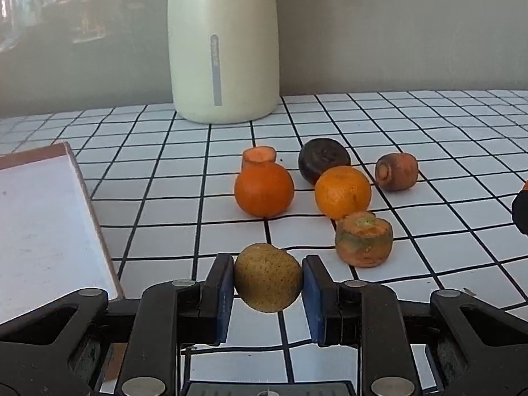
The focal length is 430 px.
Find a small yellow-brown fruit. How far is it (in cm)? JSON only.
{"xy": [267, 278], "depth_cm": 13.8}
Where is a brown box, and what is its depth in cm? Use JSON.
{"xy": [82, 200], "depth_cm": 25.3}
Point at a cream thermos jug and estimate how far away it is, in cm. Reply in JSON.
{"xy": [222, 15], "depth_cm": 43.4}
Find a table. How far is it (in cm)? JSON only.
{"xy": [497, 134], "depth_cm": 43.4}
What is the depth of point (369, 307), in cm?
8.9
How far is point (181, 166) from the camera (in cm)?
38.4
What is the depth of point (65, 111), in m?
0.60
